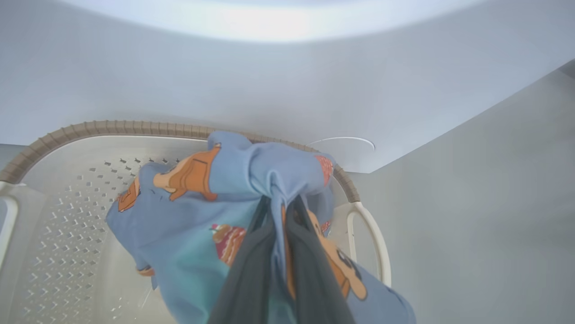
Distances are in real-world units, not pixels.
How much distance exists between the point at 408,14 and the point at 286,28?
0.078m

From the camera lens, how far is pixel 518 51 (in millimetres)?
162

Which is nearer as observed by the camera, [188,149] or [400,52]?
[400,52]

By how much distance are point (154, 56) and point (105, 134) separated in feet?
0.305

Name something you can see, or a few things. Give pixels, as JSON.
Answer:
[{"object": "clothes", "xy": [179, 225]}]

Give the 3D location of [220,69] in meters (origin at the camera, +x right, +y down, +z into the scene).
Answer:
(-0.053, -0.080, 0.167)

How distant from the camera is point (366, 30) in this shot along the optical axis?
0.474 ft

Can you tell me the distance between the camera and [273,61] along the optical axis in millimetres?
164

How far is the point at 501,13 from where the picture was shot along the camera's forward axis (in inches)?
5.26

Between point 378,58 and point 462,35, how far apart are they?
58 mm

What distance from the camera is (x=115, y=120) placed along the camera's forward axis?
205 millimetres

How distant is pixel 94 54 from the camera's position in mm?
145

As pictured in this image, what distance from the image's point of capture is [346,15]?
135 millimetres

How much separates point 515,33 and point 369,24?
111 mm

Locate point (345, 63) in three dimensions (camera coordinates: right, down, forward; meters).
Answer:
(0.044, -0.085, 0.169)

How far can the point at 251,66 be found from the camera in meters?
0.166

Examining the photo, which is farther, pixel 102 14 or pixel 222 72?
pixel 222 72

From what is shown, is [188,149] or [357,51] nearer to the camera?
[357,51]
